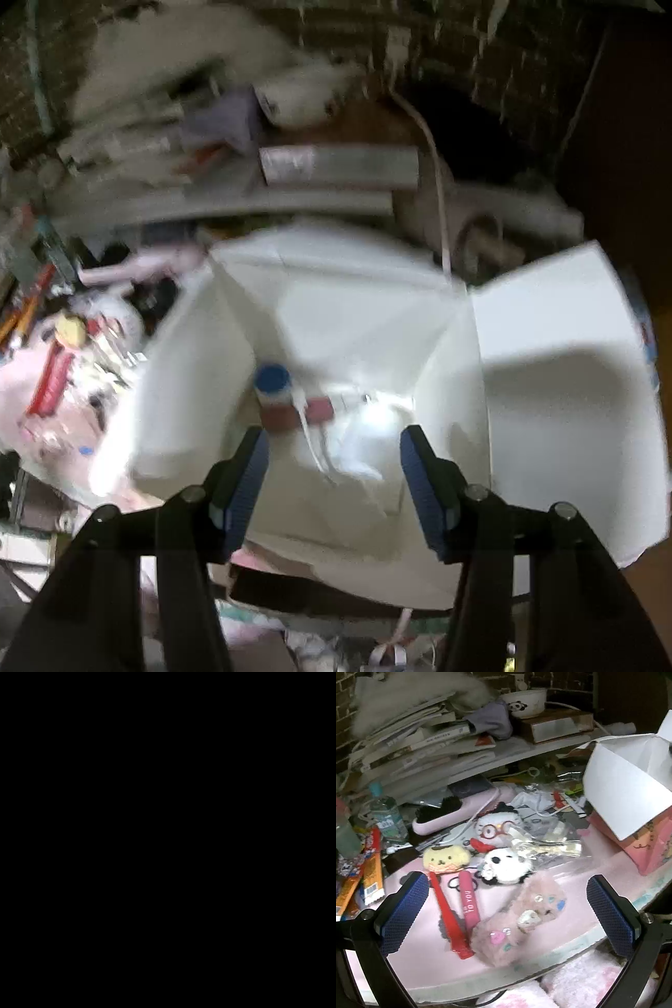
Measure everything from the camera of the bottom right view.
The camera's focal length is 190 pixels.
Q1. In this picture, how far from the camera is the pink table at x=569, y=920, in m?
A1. Somewhere near 0.181m.

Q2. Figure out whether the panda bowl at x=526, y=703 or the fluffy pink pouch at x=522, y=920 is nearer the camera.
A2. The fluffy pink pouch, I think.

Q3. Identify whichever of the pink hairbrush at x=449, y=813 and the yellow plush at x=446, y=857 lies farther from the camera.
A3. The pink hairbrush is the more distant one.

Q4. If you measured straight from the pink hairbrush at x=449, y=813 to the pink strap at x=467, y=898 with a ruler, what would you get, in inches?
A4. About 6.3in, straight-line.

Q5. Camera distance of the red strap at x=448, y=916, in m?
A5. Looks like 0.186m.

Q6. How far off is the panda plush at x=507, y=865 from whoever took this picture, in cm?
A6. The camera is 21.8cm from the panda plush at x=507, y=865.

